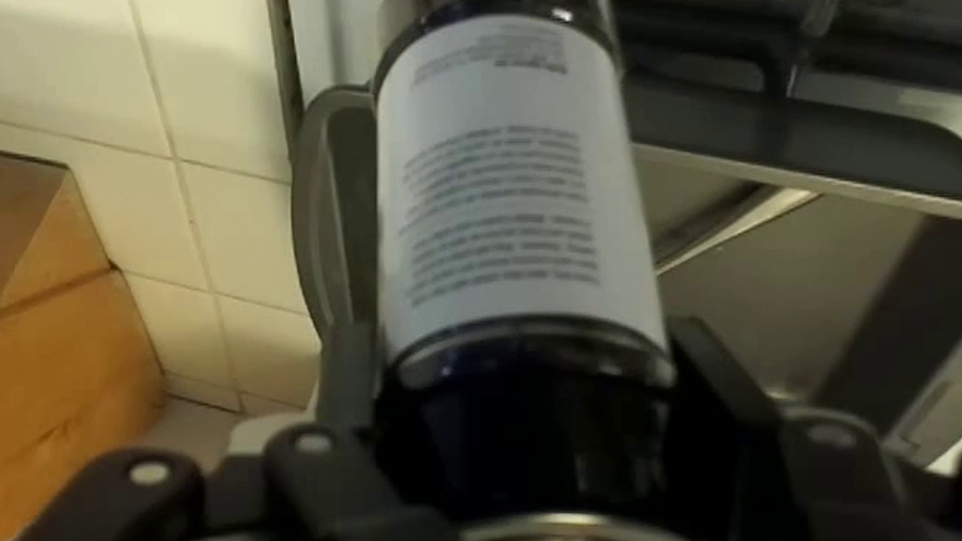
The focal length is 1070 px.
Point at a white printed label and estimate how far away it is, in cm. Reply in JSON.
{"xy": [515, 229], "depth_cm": 14.8}
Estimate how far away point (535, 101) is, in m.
0.162
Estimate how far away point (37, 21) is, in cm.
45.1
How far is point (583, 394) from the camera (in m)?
0.134
